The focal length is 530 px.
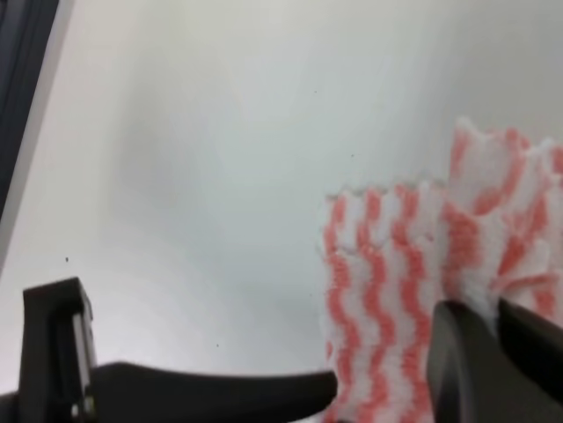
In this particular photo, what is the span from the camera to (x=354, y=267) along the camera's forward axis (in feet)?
0.67

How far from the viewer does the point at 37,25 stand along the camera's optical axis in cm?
34.7

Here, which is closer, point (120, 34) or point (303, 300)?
point (303, 300)

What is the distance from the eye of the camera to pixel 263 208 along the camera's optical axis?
0.769 ft

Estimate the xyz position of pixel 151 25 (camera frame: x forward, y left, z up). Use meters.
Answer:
(0.293, 0.065, 0.109)

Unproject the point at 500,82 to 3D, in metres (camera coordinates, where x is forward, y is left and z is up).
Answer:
(0.181, -0.077, 0.049)

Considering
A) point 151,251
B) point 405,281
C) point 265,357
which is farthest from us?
point 151,251

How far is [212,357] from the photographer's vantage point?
0.24 m

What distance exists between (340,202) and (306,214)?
1.6 centimetres

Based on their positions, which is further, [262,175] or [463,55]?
[262,175]

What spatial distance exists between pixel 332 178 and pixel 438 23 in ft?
0.22

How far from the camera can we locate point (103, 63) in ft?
1.03

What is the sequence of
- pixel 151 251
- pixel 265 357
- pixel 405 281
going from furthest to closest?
pixel 151 251 → pixel 265 357 → pixel 405 281

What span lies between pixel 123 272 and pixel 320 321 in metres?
0.12

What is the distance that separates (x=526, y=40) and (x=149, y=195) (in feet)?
0.61

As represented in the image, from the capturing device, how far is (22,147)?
1.172 ft

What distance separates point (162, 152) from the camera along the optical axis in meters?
0.28

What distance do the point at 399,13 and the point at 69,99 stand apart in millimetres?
213

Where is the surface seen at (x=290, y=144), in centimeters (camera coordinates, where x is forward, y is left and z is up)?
(23.0, -0.8, 3.6)

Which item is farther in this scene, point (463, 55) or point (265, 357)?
point (265, 357)

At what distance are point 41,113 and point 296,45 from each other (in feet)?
0.64

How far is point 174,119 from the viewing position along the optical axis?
0.899 ft

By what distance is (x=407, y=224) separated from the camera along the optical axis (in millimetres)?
195
